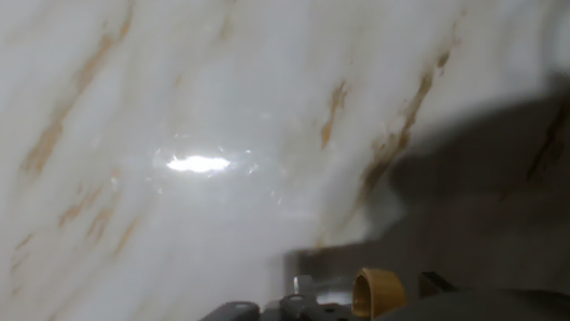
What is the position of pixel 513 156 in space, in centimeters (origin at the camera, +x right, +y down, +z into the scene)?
(14.9, -0.2, 31.9)

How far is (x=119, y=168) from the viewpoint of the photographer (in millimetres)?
313

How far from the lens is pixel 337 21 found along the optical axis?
1.044 feet

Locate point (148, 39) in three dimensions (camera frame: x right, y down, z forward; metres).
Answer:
(-0.088, -0.078, 0.315)

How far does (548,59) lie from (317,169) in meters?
0.167

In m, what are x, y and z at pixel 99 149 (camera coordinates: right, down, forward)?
(-0.119, -0.007, 0.313)

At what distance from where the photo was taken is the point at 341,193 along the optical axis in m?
0.317

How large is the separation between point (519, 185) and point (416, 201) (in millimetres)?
68

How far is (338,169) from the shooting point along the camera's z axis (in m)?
0.317

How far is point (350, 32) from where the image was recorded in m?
0.318

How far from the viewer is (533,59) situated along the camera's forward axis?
320mm

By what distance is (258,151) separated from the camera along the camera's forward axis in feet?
1.036

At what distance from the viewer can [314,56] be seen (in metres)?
0.318

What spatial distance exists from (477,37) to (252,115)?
0.508ft

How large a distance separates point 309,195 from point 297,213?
0.014 metres

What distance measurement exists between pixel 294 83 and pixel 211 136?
2.51 inches

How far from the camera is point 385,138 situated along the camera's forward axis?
0.318 metres

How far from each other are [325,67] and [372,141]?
0.057 m
